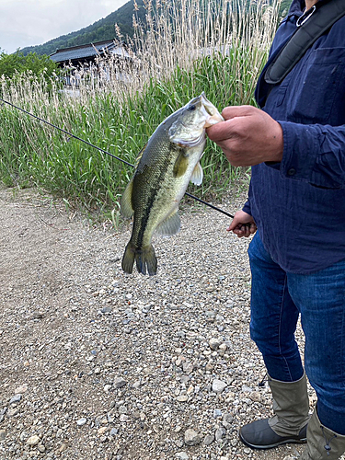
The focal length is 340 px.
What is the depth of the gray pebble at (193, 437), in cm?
194.5
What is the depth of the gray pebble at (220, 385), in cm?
225.2
